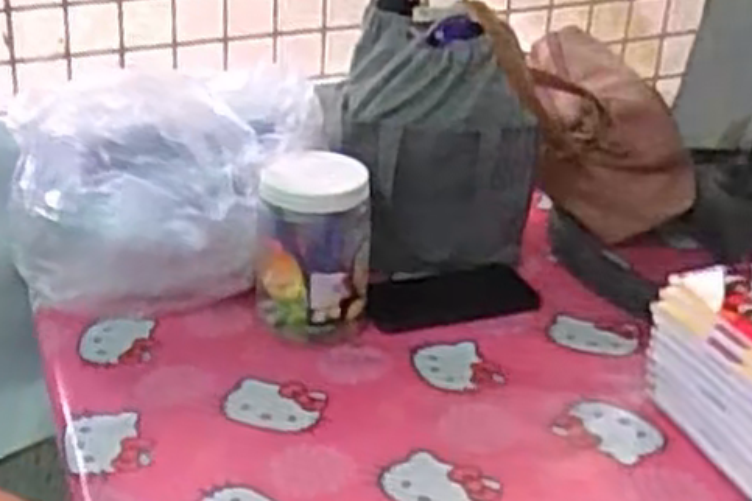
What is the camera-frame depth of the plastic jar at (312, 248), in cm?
103.6
